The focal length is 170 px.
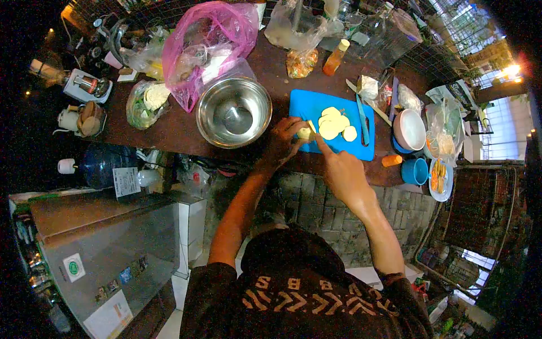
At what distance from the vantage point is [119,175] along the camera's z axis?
0.657m

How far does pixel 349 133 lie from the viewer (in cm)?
47.9

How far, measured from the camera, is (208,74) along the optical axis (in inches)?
18.11

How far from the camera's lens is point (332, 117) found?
463 mm

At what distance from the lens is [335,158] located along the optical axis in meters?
0.327

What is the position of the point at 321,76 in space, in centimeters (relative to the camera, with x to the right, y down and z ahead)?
(16.3, -33.2, 50.1)

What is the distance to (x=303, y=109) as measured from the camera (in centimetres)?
49.3

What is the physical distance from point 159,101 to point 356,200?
0.621 metres

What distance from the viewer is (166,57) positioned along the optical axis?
13.78 inches

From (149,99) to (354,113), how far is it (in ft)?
2.224

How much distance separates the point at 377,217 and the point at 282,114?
0.382 m

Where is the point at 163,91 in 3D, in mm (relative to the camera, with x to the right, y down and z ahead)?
(-366, -278, 442)

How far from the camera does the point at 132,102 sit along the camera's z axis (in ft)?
1.324

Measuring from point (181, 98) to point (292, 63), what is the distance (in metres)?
0.357

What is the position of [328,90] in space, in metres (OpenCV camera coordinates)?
(0.180, -0.276, 0.502)

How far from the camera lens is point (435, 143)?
1.618ft
